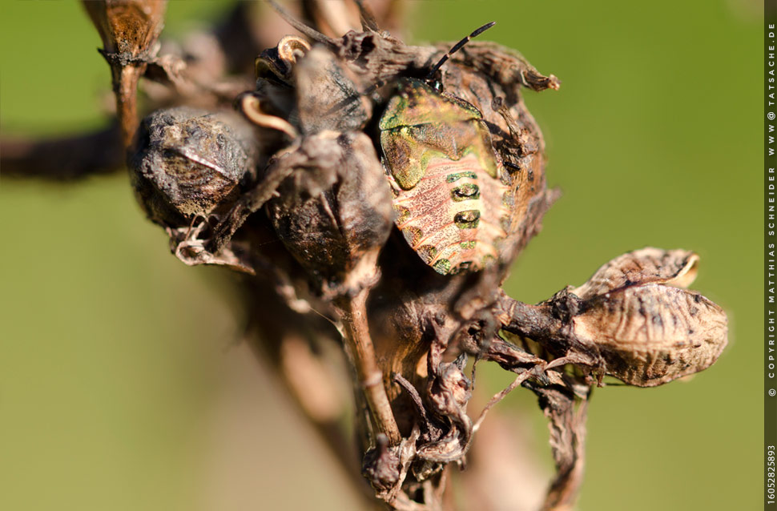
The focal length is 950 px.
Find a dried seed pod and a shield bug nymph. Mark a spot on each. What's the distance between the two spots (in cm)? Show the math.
Dried seed pod: pixel (629, 319), depth ≈ 4.6 cm
Shield bug nymph: pixel (444, 174), depth ≈ 4.4 cm
Offset across the image ≈ 1.1 cm
Depth offset = 4.6 − 4.4 = 0.2 cm
Distance = √(offset across the image² + depth offset²) = √(1.1² + 0.2²) = 1.1 cm
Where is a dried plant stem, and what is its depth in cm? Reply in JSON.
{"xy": [367, 364], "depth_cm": 4.5}
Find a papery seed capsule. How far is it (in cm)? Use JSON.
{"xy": [191, 163], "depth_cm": 4.4}
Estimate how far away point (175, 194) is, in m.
0.045
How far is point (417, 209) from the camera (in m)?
0.044
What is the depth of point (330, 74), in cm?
4.4
